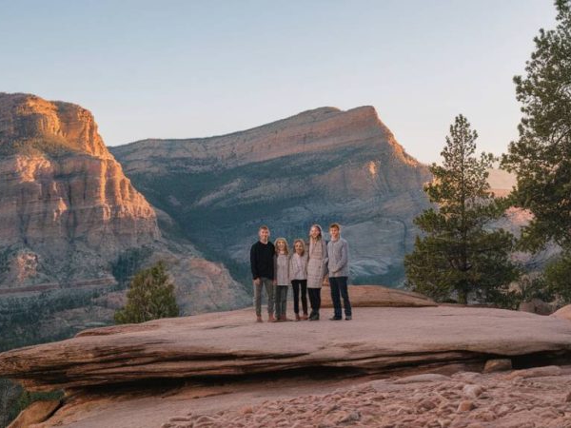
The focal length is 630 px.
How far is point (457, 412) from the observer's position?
7.96m

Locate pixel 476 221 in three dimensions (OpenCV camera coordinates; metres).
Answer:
(8.88, 0.33, 29.33)

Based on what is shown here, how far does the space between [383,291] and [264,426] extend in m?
12.1

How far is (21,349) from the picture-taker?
1327 cm

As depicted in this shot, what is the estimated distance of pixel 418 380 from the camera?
10.4 metres

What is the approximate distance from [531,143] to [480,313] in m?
11.9

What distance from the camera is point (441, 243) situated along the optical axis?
2869cm

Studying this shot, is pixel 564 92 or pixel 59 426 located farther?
pixel 564 92

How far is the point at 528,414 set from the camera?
758 cm

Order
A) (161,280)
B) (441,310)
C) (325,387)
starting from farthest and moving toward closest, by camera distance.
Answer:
(161,280)
(441,310)
(325,387)

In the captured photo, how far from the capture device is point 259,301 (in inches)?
608

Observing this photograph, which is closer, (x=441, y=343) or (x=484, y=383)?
(x=484, y=383)

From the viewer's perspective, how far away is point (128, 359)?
12618 mm

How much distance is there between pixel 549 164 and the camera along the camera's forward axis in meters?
25.9

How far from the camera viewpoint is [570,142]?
25.8 meters

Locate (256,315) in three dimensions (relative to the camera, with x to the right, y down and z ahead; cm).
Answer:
(-77, 270, 1689)

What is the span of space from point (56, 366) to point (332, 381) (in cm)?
559

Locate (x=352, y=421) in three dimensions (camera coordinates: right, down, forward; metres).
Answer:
(0.87, 2.69, 8.19)

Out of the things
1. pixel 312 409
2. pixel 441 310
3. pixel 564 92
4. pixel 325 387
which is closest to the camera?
pixel 312 409

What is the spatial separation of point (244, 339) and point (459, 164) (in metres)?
21.3

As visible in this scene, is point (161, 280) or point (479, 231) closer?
point (479, 231)

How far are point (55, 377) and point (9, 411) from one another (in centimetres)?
5191

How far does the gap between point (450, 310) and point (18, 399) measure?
152ft
